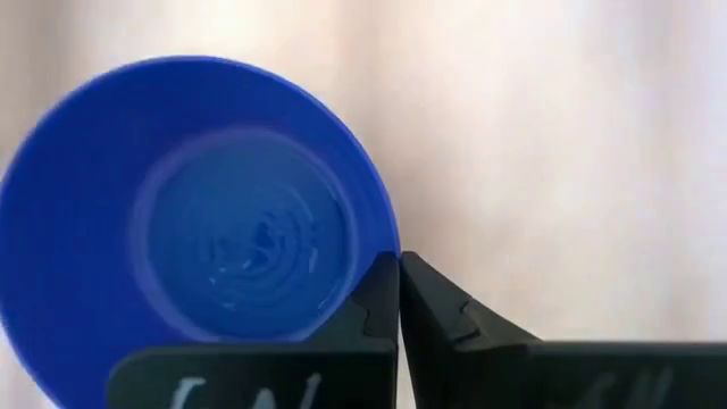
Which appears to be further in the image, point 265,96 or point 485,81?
point 485,81

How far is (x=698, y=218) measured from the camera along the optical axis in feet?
0.490

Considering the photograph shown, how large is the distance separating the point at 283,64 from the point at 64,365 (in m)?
0.129

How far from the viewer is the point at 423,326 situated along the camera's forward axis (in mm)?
74

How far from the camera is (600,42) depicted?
0.485 ft

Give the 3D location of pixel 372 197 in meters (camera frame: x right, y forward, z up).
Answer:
(0.002, 0.130, 0.004)

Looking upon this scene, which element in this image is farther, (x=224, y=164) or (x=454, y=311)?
(x=224, y=164)

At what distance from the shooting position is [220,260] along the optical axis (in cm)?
14.7

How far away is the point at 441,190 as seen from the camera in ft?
0.500

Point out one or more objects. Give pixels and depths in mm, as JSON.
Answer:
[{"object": "blue mini bowl", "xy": [194, 199], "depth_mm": 144}]

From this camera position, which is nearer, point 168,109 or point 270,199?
point 168,109

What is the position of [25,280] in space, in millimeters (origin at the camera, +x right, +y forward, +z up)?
(-103, 109, -22)

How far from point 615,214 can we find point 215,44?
0.180 m

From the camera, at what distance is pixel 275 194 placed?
0.146m

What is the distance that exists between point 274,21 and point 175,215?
89mm

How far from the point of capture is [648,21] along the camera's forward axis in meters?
0.147

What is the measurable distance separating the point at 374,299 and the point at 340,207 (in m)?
0.075

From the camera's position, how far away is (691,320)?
0.495 ft
